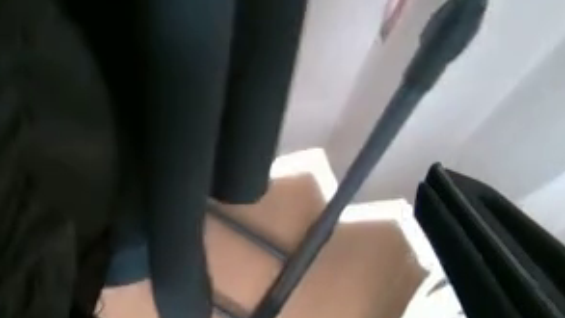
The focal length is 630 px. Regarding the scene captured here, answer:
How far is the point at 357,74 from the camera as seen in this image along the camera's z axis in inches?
43.08

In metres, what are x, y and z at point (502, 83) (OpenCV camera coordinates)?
(0.295, -0.101, 0.972)

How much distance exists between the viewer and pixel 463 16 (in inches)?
19.19

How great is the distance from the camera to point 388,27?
962mm

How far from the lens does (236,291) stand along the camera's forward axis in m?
1.25

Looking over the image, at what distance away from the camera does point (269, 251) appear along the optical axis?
1303mm

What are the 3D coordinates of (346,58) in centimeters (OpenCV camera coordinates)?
(9.2, -15.3, 104.5)

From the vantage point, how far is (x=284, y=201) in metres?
1.37

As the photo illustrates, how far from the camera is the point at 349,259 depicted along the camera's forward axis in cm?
134.7

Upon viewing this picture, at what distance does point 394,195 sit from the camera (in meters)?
1.33

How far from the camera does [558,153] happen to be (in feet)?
3.14
